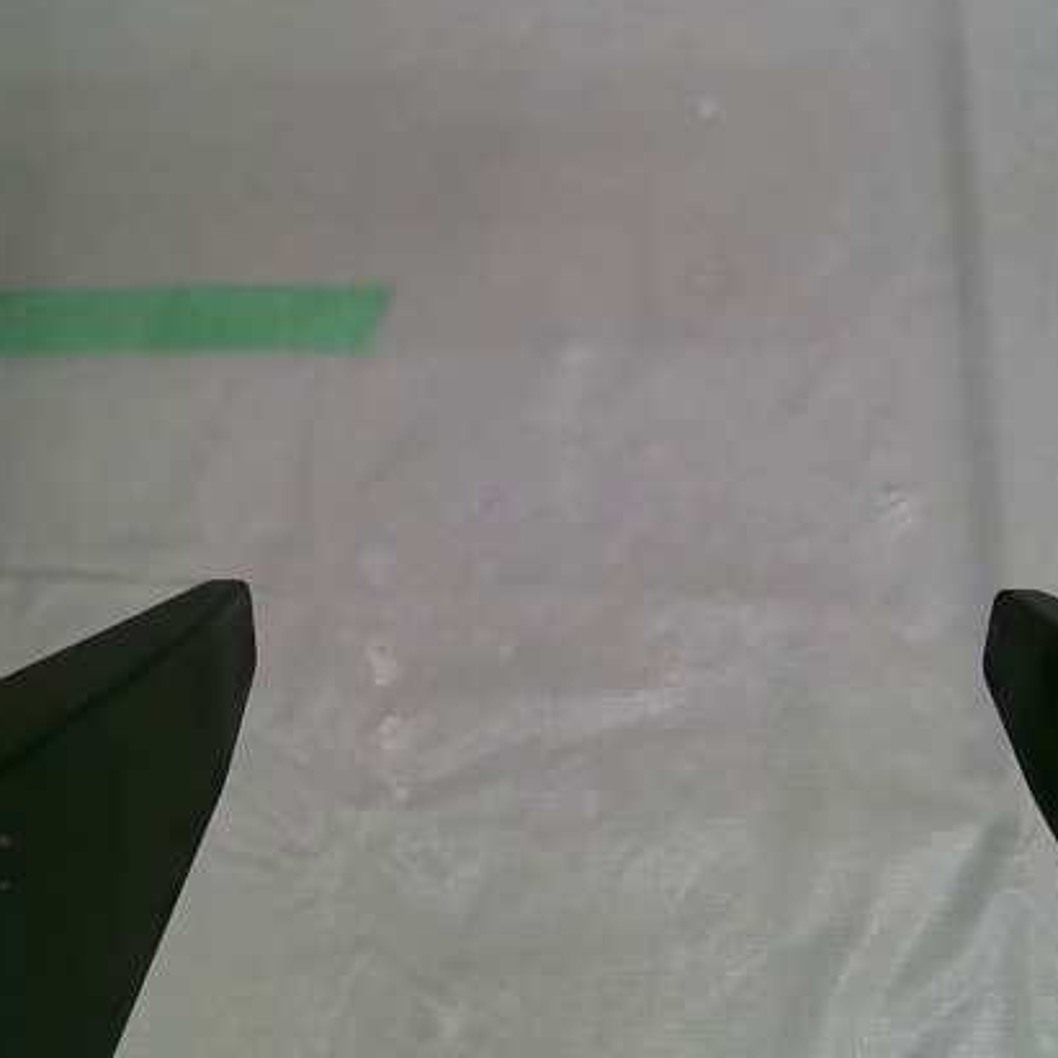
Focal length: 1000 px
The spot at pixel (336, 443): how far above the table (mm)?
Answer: 0
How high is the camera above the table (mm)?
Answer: 269
